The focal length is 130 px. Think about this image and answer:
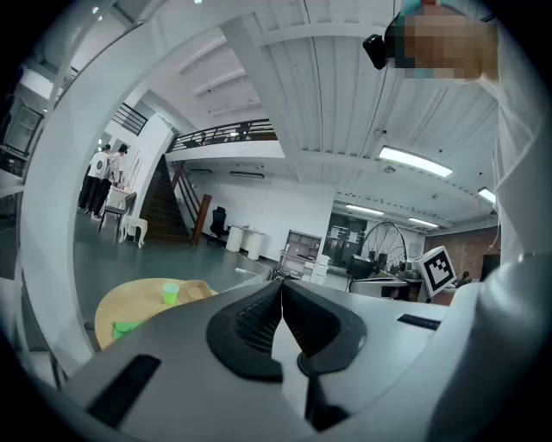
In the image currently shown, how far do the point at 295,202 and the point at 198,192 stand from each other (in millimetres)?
3893

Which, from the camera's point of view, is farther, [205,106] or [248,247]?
[205,106]

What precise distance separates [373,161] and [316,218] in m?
2.00

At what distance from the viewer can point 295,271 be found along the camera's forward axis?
320.1 cm

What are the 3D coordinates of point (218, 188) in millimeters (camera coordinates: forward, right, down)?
(4486, -2196, -1086)

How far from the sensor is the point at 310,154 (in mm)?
2430

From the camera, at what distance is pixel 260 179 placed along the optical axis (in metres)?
4.13

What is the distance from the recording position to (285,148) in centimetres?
226.4

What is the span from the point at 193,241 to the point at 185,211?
81.73 inches

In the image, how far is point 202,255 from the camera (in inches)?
91.26

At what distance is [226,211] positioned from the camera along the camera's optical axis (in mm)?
4244

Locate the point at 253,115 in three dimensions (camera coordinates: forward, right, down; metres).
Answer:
(4.787, -1.096, -4.539)

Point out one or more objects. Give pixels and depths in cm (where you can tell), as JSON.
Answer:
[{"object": "table", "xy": [121, 306]}, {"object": "cup", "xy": [171, 293], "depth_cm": 43.4}]

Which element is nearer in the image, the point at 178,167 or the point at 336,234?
the point at 178,167

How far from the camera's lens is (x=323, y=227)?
134.45 inches

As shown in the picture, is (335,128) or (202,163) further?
(202,163)

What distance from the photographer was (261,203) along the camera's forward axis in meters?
3.99

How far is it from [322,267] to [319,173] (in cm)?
247.1
